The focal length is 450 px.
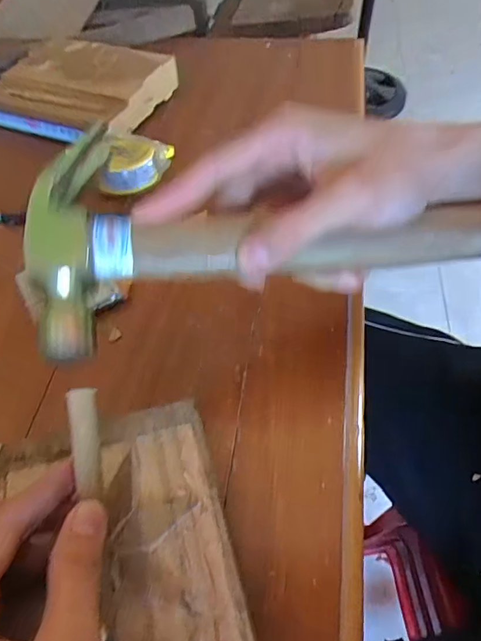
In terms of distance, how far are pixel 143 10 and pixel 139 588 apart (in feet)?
4.48

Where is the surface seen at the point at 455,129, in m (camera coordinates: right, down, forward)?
(0.114, -0.101, 0.246)

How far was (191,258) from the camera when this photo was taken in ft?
0.76

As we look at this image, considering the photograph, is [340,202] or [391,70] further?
[391,70]

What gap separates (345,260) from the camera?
0.24 m

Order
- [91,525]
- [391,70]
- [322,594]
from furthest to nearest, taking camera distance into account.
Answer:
[391,70] > [322,594] > [91,525]

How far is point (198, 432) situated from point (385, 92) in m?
1.81

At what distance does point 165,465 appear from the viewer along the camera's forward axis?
231 millimetres

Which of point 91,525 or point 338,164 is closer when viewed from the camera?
point 91,525

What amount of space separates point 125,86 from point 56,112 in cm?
7.4

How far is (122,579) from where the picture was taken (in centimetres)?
20.1

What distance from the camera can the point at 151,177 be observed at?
403mm

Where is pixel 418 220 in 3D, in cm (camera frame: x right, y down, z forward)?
(9.0, -5.1, 23.5)

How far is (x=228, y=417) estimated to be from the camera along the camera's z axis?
0.29 metres

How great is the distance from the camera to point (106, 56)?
487mm

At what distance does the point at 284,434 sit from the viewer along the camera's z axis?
0.28 meters

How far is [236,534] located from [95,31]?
1.31 m

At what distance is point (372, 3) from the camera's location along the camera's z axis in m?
1.37

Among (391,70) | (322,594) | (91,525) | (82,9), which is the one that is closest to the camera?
(91,525)

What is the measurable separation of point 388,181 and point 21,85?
42.8cm

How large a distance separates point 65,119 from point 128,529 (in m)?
0.39

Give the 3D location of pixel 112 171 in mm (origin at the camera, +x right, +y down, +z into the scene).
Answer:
(-108, -126, 386)

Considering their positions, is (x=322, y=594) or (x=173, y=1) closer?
(x=322, y=594)
